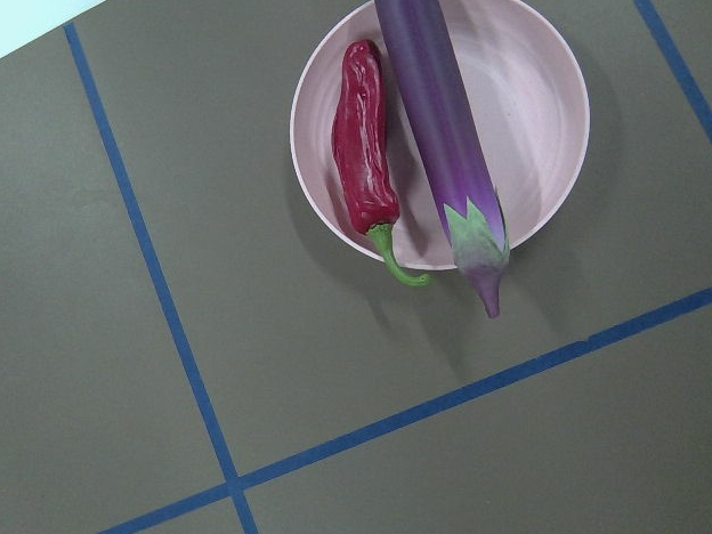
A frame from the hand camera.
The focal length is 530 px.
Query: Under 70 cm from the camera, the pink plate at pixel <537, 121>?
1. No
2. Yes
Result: 2
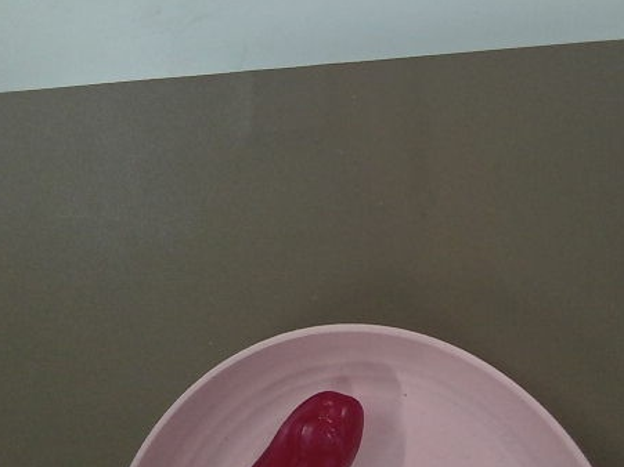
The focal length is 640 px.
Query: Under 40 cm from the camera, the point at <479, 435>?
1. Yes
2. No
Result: 1
